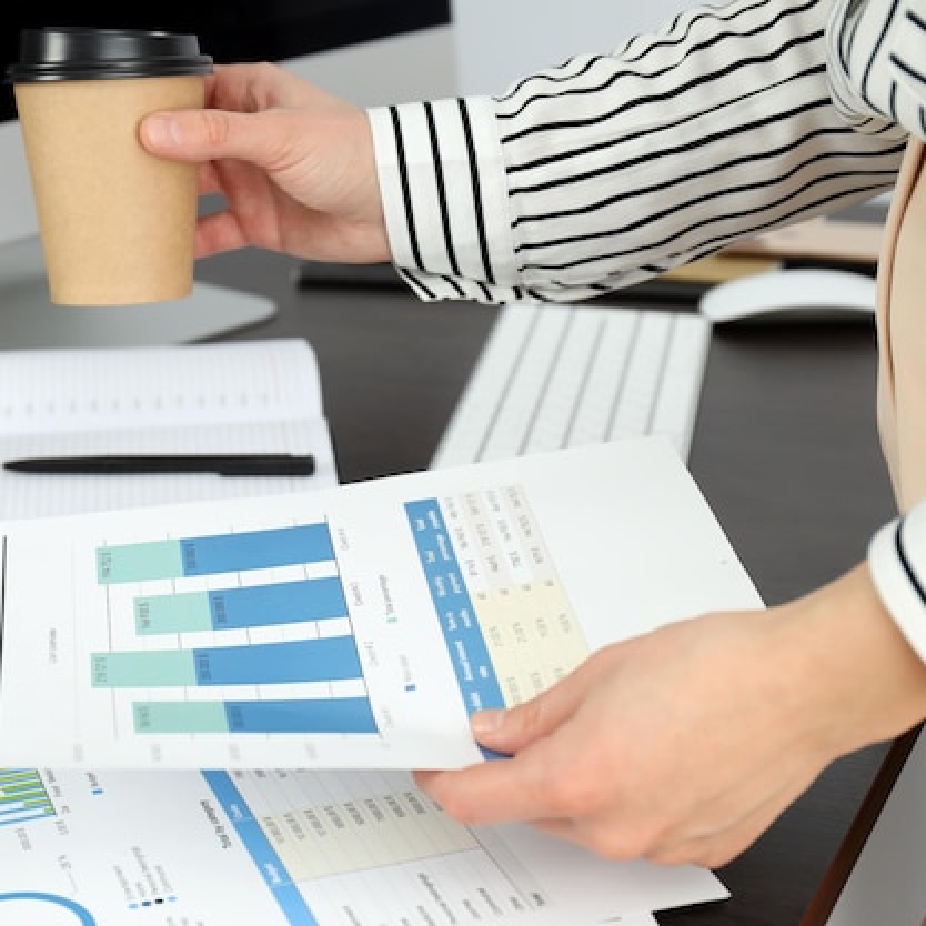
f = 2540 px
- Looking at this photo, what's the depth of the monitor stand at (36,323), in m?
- 1.286 meters
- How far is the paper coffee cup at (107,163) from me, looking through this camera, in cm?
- 99.4 centimeters
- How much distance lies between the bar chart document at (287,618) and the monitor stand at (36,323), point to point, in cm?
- 42.9 centimeters
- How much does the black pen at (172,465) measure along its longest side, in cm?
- 13.2 centimeters
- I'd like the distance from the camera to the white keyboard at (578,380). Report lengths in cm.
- 118.4 centimeters
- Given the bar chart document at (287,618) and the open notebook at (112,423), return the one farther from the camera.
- the open notebook
